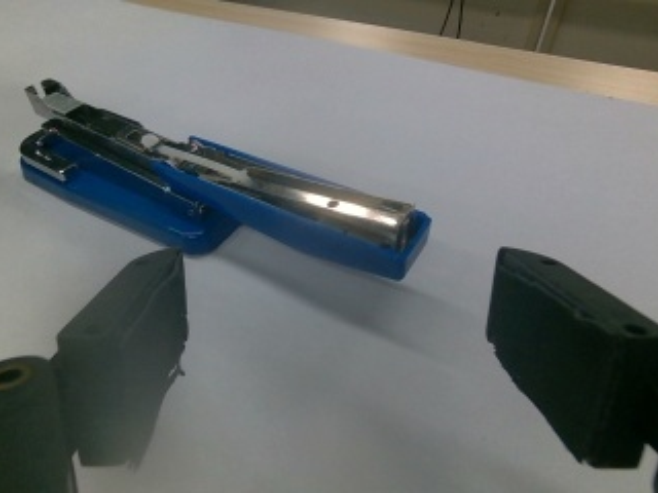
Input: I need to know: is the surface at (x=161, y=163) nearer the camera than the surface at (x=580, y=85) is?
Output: yep
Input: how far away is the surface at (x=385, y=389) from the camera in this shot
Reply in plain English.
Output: I'd estimate 14.8 centimeters.
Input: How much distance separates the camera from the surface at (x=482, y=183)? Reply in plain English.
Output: It's 22.3 centimeters away.
